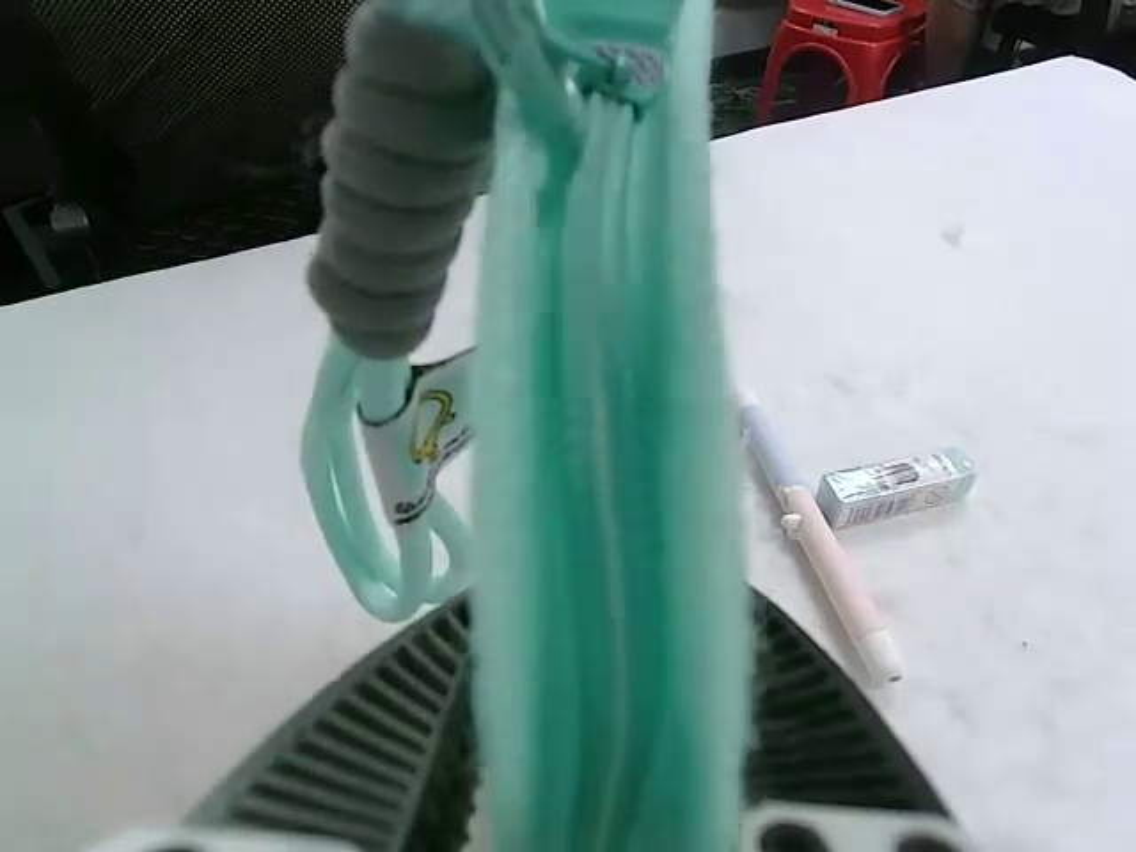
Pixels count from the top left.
In real life, the small rectangular box is about 0.061 meters long.
In this image, the depth of the smooth white-and-pink pen is roughly 0.294 meters.
The small rectangular box has a width of 0.020 meters.
